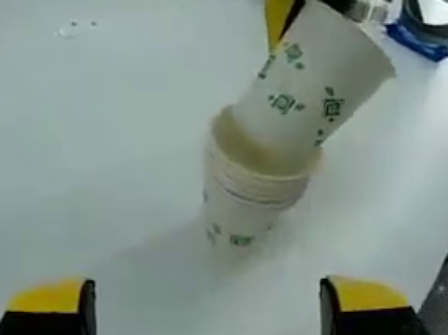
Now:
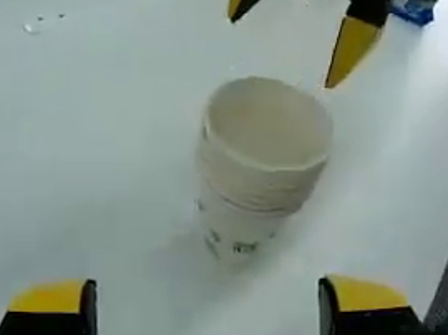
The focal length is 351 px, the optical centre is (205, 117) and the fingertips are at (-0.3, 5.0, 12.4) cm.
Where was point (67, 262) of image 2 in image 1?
[76, 253]
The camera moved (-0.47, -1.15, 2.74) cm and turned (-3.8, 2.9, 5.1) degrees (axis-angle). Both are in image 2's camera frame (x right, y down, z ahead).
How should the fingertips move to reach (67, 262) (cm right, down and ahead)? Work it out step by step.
In image 1: (76, 253)
Lens distortion: too large to triangulate
Depth ≈ 22.8 cm
Right of the camera ≈ -10.1 cm
Down from the camera ≈ 10.7 cm
From the fingertips = (right, down, depth) - fingertips = (-10.1, 10.7, 22.8) - (-0.3, 5.0, 12.4) = (-9.8, 5.7, 10.4) cm
Between the fingers? no
